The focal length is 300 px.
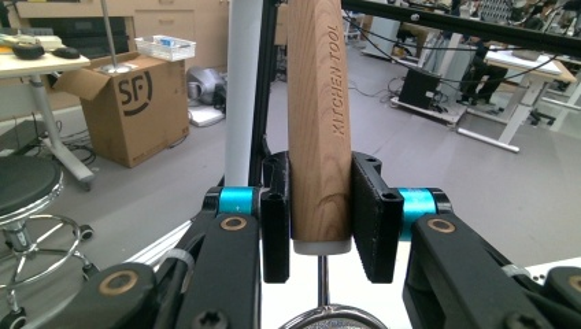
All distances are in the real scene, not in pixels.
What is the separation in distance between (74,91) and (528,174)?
2966mm

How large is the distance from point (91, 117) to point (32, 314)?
100.6 centimetres

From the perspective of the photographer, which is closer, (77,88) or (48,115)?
(77,88)

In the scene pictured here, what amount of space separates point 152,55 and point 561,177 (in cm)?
301.2

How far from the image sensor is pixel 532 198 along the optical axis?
195.5cm

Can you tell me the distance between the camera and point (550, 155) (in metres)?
2.588

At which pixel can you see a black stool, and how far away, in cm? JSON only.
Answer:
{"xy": [28, 185], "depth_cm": 85.7}

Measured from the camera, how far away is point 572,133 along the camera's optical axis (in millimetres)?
3176

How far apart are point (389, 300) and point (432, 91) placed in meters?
2.829

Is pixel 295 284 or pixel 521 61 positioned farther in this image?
pixel 521 61

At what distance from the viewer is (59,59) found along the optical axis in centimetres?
117.0

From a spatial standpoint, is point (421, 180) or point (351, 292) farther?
point (421, 180)

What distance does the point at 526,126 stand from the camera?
315.5 centimetres

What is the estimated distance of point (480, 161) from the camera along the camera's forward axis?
2321 millimetres

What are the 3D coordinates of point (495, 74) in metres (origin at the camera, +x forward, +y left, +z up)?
(3.366, -2.335, 1.027)

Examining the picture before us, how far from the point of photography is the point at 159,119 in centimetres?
174.3

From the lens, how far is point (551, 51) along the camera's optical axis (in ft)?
2.446

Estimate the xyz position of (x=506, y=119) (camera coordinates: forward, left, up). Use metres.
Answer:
(3.126, -2.285, 0.474)
